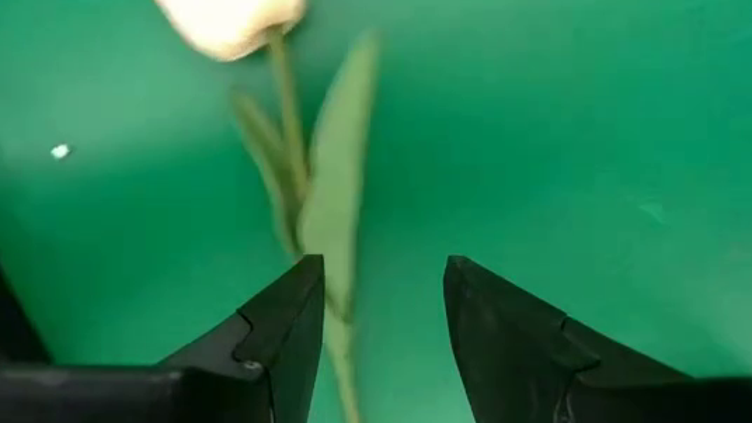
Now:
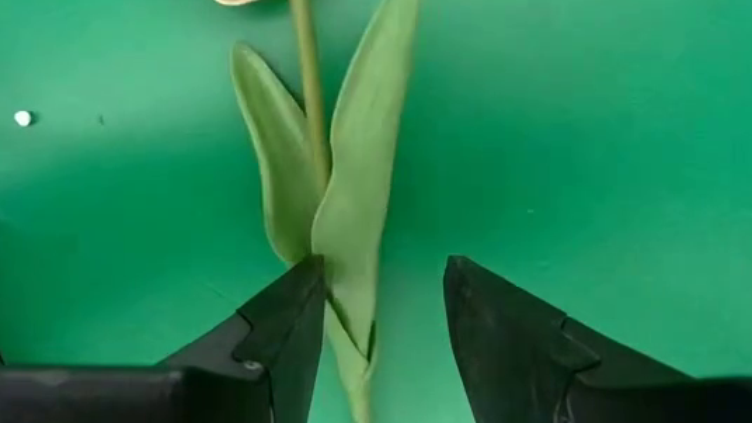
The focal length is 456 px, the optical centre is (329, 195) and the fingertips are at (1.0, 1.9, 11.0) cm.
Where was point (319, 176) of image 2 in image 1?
[302, 183]
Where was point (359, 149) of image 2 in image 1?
[331, 171]
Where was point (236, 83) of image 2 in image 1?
[233, 118]
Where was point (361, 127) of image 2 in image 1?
[331, 155]
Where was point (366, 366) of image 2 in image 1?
[347, 331]
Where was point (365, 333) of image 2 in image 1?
[343, 301]
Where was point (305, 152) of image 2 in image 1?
[292, 166]
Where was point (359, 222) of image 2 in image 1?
[337, 222]
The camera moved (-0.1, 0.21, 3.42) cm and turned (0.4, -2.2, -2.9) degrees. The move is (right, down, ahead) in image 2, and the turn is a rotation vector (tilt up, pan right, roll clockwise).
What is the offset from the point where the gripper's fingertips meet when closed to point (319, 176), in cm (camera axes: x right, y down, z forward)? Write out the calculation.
Same point in image 1: (302, 183)
Lens distortion: small
With the camera's turn undone = (302, 183) rotated by (-0.4, 2.2, 2.9) degrees = (320, 185)
Shift in y = 185 − 176 = 9 px, too small to triangulate
Depth by eye ≈ 11.9 cm
Right of the camera = (x − centre x) × depth / focal length = (319 − 329) × 11.9 / 456 = -0.3 cm
Down from the camera = (y − centre y) × depth / focal length = (176 − 195) × 11.9 / 456 = -0.5 cm
From the fingertips = (right, down, depth) − fingertips = (-0.3, -0.5, 11.9) − (1.0, 1.9, 11.0) = (-1.3, -2.4, 0.9) cm
Between the fingers? no
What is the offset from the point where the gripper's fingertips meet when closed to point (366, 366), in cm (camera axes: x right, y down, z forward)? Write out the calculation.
Same point in image 1: (347, 331)
Lens distortion: small
With the camera's turn undone = (347, 331) rotated by (-0.4, 2.2, 2.9) degrees = (358, 336)
Shift in y = 336 − 366 = -30 px
Pixels from centre = 336 − 195 = 141 px
Depth = (focal length × move down − pixels from centre × move ahead) / shift = (456 × 0.21 − 141 × 3.42) / (-30) = (95.76 − 482.22) / (-30) = -386.46 / (-30) = 12.9 cm
Right of the camera = (x − centre x) × depth / focal length = (366 − 329) × 12.9 / 456 = 1.0 cm
Down from the camera = (y − centre y) × depth / focal length = (366 − 195) × 12.9 / 456 = 4.8 cm
From the fingertips = (right, down, depth) − fingertips = (1.0, 4.8, 12.9) − (1.0, 1.9, 11.0) = (0.0, 2.9, 1.9) cm
Between the fingers? no
